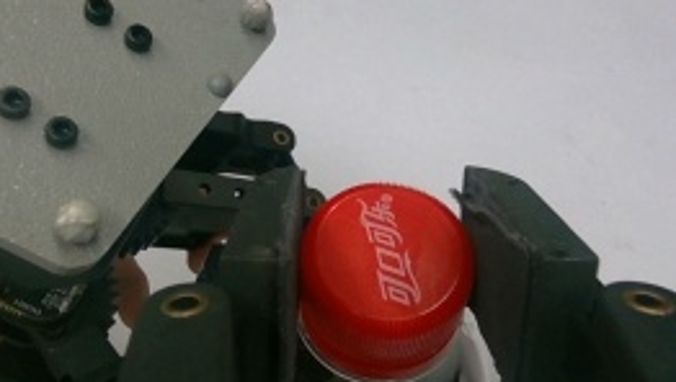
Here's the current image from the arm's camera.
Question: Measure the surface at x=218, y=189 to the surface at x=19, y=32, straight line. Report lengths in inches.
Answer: about 3.1 in

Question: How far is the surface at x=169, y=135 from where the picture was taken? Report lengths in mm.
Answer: about 81 mm

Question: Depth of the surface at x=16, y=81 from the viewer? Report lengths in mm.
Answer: about 71 mm

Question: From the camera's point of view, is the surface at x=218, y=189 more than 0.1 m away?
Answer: yes

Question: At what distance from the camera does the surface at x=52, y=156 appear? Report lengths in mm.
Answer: about 70 mm

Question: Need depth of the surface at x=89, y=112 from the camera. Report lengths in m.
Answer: about 0.075 m

